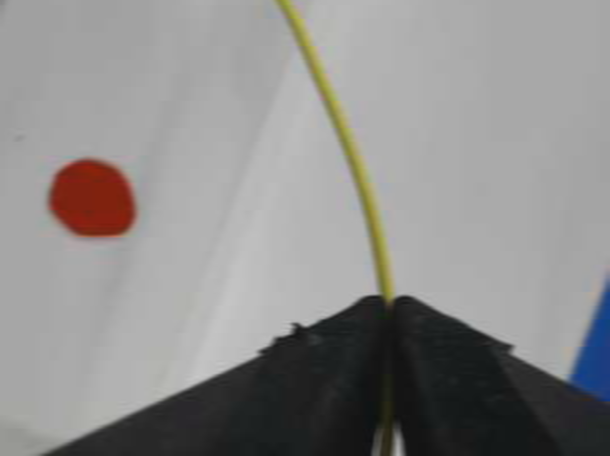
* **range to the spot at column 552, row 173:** 24.1cm
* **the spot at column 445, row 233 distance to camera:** 24.1cm
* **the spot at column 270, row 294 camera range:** 23.9cm
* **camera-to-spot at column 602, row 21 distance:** 23.9cm
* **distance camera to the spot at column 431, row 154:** 23.9cm
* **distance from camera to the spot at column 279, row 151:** 23.5cm
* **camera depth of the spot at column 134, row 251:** 21.8cm
